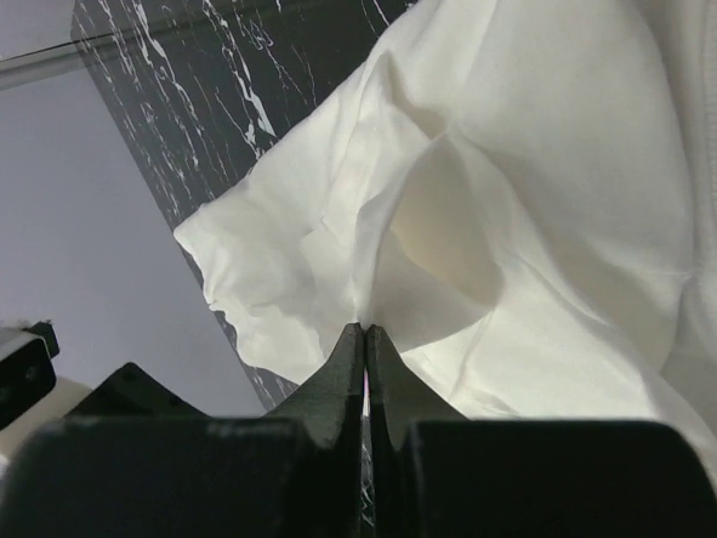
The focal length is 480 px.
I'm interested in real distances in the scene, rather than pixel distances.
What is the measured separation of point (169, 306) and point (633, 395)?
2.590 feet

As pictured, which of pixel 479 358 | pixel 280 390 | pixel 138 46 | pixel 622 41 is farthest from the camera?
pixel 280 390

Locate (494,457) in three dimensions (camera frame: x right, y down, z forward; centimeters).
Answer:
(0.9, 1.3, 3.2)

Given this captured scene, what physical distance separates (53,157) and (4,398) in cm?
55.4

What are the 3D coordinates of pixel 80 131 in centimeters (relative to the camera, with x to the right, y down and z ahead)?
(-41.5, -20.5, 71.5)

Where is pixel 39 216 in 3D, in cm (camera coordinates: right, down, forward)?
(-47.1, -7.7, 70.7)

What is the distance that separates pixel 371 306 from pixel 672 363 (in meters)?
0.093

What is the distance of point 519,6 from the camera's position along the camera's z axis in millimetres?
118

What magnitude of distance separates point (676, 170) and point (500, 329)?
8.6 cm

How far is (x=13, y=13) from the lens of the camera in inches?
20.54

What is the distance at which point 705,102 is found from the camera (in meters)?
0.102

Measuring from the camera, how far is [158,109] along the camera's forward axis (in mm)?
481

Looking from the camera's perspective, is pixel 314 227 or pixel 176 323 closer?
pixel 314 227

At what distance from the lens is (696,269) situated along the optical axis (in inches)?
4.71

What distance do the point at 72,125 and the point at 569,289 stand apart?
2.550 ft

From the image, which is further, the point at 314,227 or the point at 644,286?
the point at 314,227

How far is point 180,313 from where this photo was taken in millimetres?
830

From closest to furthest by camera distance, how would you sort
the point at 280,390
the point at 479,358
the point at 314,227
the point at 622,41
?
the point at 622,41 → the point at 479,358 → the point at 314,227 → the point at 280,390

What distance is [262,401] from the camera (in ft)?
2.911

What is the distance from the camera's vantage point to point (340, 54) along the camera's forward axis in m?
0.202

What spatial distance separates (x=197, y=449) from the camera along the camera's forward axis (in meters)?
0.033

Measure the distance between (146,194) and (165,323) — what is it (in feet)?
0.719

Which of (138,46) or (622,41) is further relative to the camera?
(138,46)
